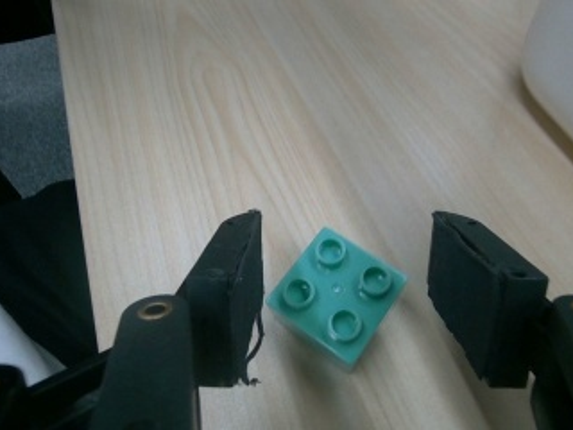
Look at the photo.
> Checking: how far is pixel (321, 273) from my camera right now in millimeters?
119
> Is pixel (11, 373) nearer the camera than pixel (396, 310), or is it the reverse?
pixel (11, 373)
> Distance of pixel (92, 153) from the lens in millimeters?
179
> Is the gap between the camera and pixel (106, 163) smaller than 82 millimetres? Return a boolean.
False
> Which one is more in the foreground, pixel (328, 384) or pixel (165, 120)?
pixel (328, 384)
